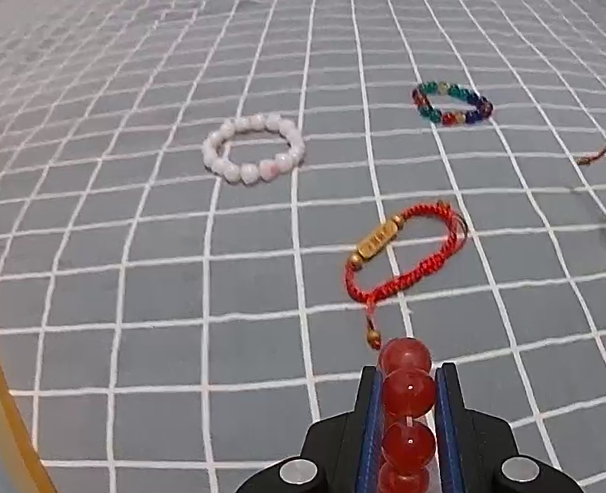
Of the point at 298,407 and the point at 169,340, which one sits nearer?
the point at 298,407

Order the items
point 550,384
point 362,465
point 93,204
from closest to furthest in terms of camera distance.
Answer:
1. point 362,465
2. point 550,384
3. point 93,204

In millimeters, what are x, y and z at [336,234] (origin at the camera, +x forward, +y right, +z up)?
(264, 19, 6)

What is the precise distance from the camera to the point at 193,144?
340mm

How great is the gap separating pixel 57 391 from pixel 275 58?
0.351m

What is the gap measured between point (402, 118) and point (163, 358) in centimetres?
24.3

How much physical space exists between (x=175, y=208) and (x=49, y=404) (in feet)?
0.461

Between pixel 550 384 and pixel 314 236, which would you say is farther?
pixel 314 236

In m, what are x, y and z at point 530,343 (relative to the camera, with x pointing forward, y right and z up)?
(0.211, 0.111, -0.048)

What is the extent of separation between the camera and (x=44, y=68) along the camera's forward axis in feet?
1.625

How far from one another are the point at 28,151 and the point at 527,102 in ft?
1.437

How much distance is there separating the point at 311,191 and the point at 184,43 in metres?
0.307

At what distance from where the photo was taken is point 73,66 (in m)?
0.483

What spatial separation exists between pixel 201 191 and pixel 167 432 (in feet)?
0.507

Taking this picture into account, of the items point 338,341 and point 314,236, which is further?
point 314,236

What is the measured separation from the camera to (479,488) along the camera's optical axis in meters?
0.067

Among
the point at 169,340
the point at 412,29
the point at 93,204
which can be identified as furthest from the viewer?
the point at 412,29

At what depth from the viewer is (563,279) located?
0.765 ft

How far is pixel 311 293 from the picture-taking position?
0.788ft

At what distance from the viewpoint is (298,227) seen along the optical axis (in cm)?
27.1

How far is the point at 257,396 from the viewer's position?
20.8 cm

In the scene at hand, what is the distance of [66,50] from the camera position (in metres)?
0.527

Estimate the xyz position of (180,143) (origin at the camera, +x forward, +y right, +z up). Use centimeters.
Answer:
(34.2, -9.4, 7.6)
